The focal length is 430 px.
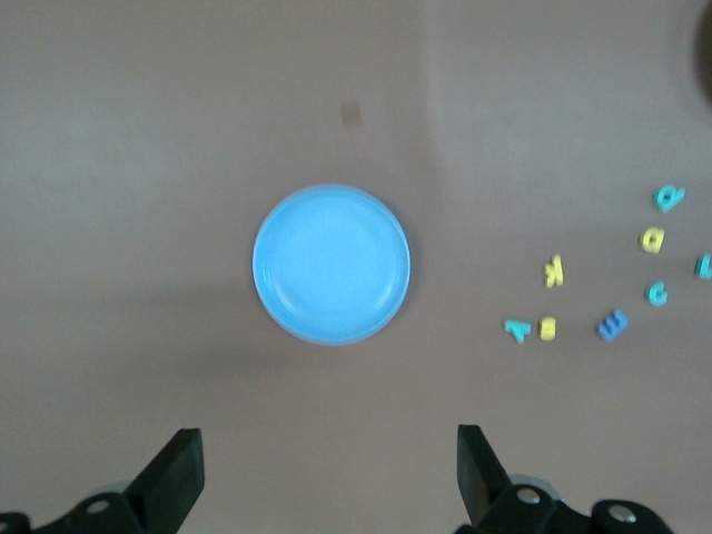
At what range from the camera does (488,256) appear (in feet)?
1.838

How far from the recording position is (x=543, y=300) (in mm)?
568

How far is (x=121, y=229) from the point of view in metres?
0.562

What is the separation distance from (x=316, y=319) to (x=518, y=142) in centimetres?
34.1

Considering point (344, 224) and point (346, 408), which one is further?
point (346, 408)

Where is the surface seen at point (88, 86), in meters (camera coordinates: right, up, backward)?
(-0.338, 0.232, -0.533)

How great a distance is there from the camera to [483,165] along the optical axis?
0.542 meters

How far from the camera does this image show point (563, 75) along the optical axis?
0.523m

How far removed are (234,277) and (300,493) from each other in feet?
1.073

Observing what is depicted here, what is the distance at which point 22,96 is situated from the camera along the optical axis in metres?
0.536

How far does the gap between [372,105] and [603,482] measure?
61.1 centimetres

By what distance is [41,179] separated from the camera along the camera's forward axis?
553 millimetres

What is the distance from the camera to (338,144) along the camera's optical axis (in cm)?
54.0

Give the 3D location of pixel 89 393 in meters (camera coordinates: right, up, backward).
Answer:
(-0.379, -0.171, -0.600)

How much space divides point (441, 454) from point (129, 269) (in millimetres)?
497

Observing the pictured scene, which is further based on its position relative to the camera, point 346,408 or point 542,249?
point 346,408

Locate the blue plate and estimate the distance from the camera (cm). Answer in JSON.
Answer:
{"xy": [333, 264], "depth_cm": 55.8}
